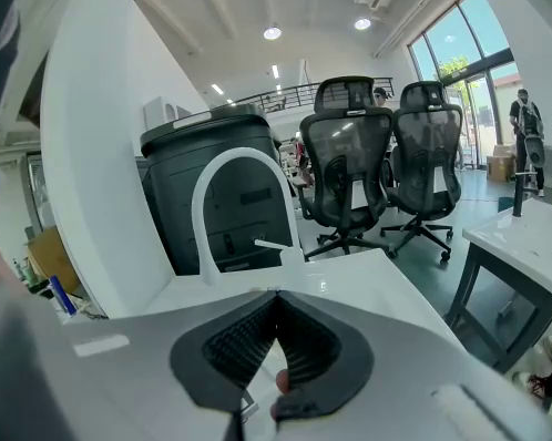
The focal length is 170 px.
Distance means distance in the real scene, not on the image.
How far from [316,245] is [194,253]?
117.1cm

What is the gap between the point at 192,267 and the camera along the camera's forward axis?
625mm

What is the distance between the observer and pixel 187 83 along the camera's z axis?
2235 millimetres

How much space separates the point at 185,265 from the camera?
2.043 feet

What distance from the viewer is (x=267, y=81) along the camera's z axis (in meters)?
4.619

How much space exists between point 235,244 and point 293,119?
5580 millimetres

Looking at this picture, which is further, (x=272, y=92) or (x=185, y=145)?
(x=272, y=92)

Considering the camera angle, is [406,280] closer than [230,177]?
Yes

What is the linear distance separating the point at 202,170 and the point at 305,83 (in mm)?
6250

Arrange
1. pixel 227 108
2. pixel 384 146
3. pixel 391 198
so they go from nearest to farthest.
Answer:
1. pixel 227 108
2. pixel 384 146
3. pixel 391 198

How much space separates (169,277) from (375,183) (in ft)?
3.667

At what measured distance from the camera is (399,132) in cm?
74.0

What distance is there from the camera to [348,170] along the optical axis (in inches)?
32.65

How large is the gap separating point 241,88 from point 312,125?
19.395 feet

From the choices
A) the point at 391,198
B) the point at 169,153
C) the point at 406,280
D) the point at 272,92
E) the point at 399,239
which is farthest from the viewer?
the point at 272,92

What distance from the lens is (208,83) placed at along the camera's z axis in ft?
14.500

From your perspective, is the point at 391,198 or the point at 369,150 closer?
the point at 369,150

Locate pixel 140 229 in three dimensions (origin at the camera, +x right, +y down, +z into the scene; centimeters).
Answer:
(-44.5, 3.7, 46.3)

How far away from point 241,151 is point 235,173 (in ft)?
1.126

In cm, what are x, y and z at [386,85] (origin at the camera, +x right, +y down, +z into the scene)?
(379.5, -455.3, 402.9)

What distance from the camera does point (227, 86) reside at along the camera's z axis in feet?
15.165

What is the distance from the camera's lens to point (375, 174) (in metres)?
0.852

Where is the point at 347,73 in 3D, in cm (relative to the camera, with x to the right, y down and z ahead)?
(241.9, -491.7, 415.8)
